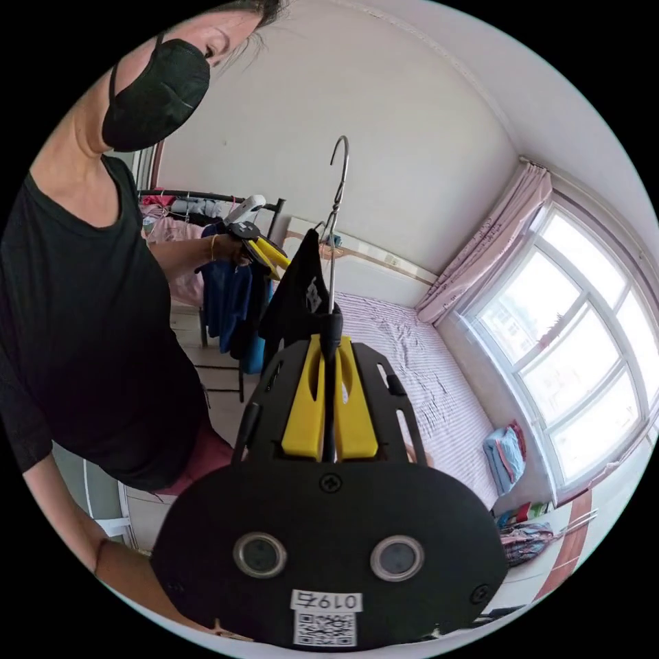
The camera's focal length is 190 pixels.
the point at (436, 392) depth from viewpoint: 1680 mm
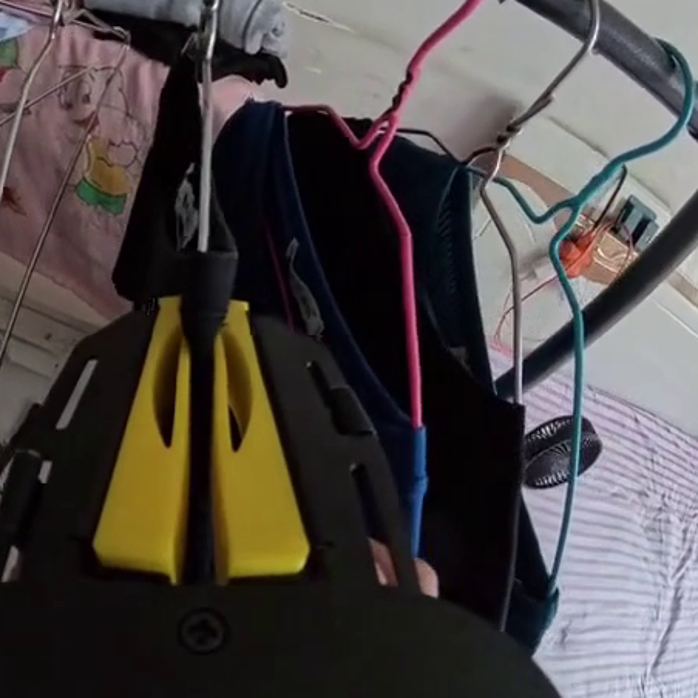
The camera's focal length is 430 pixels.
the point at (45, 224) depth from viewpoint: 820 mm
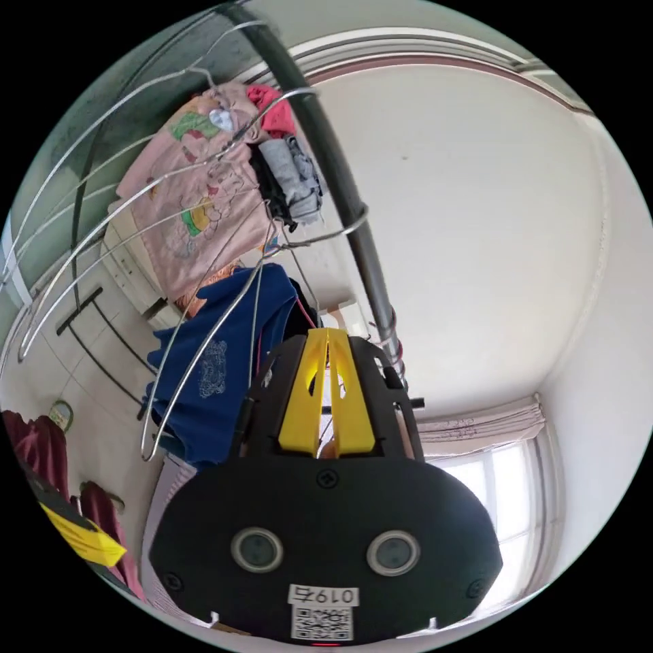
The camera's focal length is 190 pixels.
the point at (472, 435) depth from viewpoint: 1799 mm
